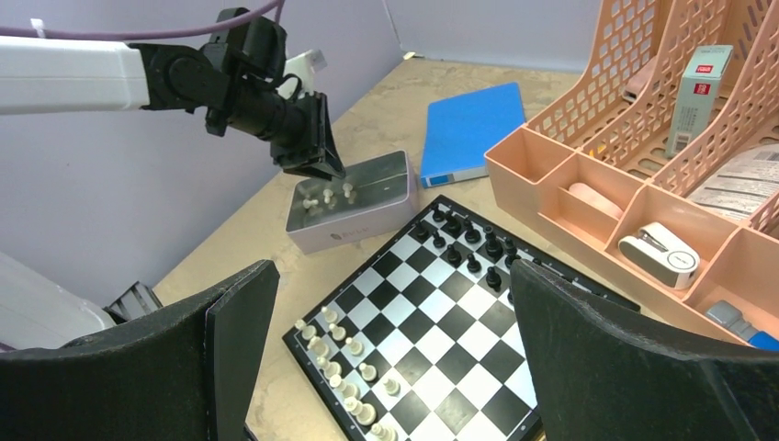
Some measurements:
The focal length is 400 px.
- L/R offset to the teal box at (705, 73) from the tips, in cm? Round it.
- Estimate: 31 cm to the right.
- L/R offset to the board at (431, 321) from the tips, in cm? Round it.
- Estimate: 4 cm to the right.
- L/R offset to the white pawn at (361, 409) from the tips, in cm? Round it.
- Estimate: 3 cm to the left.
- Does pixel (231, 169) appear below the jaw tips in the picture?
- No.
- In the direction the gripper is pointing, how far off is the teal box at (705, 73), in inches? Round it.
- 11 in more.
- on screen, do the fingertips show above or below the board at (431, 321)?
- The fingertips appear above the board at (431, 321) in the camera image.
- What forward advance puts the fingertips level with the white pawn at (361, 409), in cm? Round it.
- Estimated 2 cm.
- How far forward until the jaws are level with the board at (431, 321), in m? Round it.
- It's 0.11 m.
